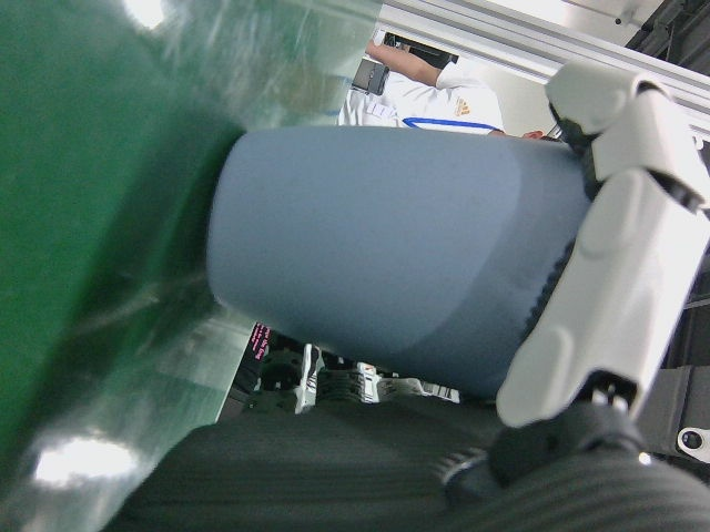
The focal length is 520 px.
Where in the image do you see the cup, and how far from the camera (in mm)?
(389, 255), 124 mm

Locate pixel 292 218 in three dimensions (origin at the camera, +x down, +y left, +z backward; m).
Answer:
(-0.013, 0.017, -0.133)

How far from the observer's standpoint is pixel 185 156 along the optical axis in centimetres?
11.2

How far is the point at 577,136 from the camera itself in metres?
0.10

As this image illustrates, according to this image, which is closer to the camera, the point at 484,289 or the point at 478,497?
the point at 478,497

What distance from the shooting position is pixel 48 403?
0.319ft

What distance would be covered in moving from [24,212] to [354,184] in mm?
75

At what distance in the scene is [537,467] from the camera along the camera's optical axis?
0.254ft

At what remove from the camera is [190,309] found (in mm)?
160

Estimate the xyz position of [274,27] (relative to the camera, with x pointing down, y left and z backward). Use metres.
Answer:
(-0.063, 0.021, -0.133)

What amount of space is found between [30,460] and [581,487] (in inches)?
3.87

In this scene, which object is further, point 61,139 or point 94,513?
point 94,513

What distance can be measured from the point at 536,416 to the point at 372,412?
3.5 centimetres

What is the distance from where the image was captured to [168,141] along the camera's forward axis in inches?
3.99

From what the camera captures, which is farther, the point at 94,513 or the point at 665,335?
the point at 94,513

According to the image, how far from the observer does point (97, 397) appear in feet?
0.39

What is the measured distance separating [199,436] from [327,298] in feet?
0.16

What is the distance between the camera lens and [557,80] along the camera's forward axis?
103mm
